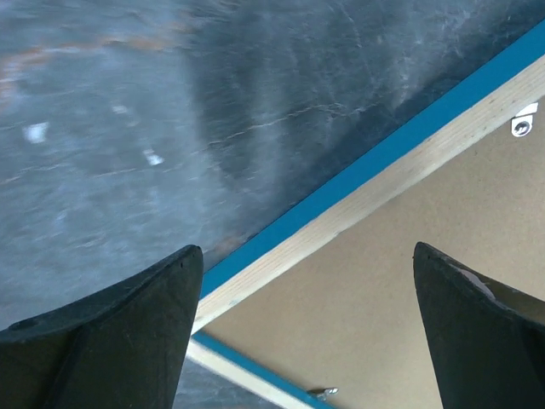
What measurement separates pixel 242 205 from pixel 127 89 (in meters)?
0.069

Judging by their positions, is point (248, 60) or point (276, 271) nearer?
point (248, 60)

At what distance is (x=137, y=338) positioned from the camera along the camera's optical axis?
0.316ft

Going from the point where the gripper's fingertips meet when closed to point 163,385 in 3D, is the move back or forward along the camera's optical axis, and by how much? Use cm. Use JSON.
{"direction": "back", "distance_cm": 3.7}

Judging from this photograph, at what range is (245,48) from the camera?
13.9 cm

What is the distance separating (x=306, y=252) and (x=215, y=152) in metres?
0.061

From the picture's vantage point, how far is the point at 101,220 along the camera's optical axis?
190mm

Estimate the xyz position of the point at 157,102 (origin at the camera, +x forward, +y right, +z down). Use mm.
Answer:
(153, -46, -41)

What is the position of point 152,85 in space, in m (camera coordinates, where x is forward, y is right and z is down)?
(0.150, -0.046, -0.047)

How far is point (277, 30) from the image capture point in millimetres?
134

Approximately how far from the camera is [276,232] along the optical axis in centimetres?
17.6

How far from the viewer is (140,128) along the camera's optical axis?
6.32 inches

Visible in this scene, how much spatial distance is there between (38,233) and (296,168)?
0.444ft

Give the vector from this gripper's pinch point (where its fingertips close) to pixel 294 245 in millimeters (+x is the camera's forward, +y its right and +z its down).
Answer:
(20, -4, 0)

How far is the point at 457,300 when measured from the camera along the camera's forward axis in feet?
0.320

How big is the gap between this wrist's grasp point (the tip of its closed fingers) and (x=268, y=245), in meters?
0.030

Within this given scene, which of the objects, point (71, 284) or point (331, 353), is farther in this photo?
point (331, 353)

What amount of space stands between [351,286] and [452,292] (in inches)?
4.27

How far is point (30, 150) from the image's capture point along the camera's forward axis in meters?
0.170

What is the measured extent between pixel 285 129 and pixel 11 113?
11.2cm

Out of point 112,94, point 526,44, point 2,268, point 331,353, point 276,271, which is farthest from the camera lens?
point 331,353

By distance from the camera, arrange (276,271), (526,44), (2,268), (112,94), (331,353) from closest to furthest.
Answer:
1. (526,44)
2. (112,94)
3. (276,271)
4. (2,268)
5. (331,353)

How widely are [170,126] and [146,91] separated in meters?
0.016

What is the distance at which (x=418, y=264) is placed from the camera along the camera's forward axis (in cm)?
13.5

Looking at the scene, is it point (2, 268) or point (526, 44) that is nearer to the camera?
point (526, 44)

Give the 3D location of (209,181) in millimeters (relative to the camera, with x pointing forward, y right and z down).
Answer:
(173, -28, -11)

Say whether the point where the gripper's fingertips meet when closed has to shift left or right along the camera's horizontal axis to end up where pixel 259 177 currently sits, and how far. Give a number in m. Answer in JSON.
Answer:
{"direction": "left", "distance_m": 0.020}
